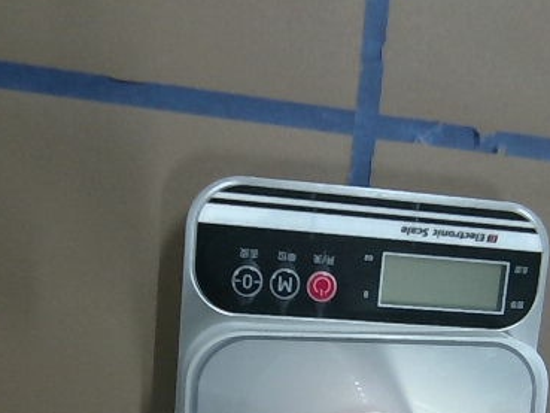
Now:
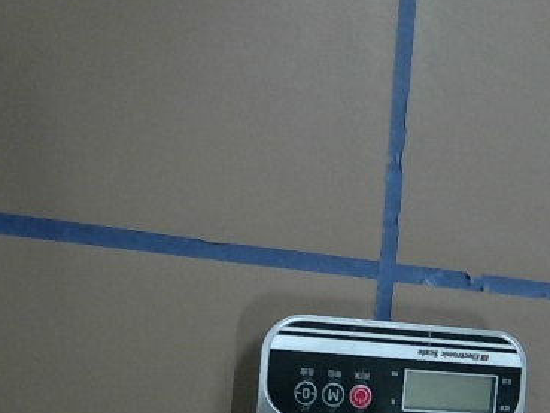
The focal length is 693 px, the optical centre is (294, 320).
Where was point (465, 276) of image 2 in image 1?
[473, 133]
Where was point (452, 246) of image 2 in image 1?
[454, 91]
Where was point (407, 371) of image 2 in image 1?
[386, 255]
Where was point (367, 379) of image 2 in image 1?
[331, 264]
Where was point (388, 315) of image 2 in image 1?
[366, 182]
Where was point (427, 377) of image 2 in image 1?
[412, 263]
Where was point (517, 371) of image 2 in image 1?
[536, 258]
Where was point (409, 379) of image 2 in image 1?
[388, 265]
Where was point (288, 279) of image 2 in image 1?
[229, 132]
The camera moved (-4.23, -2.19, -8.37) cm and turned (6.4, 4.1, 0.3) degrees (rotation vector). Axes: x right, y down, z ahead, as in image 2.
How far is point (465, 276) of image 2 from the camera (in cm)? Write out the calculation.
Match in image 1: (473, 133)
Lens distortion: small
Without the rotation = (473, 133) rotated by (-6.4, -4.1, -0.3) degrees = (417, 215)
Disparity in y = 215 − 276 = -61 px
Pixels from centre = 215 − 320 = -105 px
Depth = (focal length × move down − pixels from centre × move ahead) / disparity = (693 × (-2.19) − (-105) × (-8.37)) / (-61) = (-1517.67 − 878.85) / (-61) = -2396.52 / (-61) = 39.3 cm
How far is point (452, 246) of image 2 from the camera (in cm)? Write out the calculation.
Match in image 1: (454, 91)
Lens distortion: small
Without the rotation = (454, 91) rotated by (-6.4, -4.1, -0.3) degrees = (398, 176)
Disparity in y = 176 − 246 = -70 px
Pixels from centre = 176 − 320 = -144 px
Depth = (focal length × move down − pixels from centre × move ahead) / disparity = (693 × (-2.19) − (-144) × (-8.37)) / (-70) = (-1517.67 − 1205.28) / (-70) = -2722.95 / (-70) = 38.9 cm
